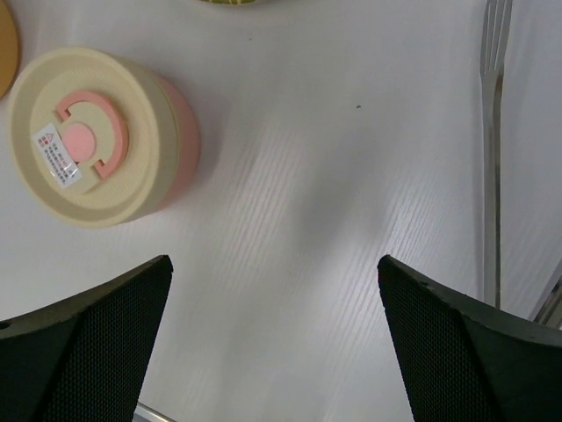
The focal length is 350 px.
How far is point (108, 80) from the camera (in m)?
0.212
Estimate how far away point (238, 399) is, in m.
0.300
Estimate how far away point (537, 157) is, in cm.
22.7
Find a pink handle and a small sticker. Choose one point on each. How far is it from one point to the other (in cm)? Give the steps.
Pink handle: pixel (104, 169), depth ≈ 22.1 cm
Small sticker: pixel (63, 167), depth ≈ 22.5 cm
Offset across the image ≈ 2.9 cm
Depth offset = 22.5 - 22.1 = 0.4 cm
Distance = √(offset across the image² + depth offset²) = √(2.9² + 0.4²) = 2.9 cm
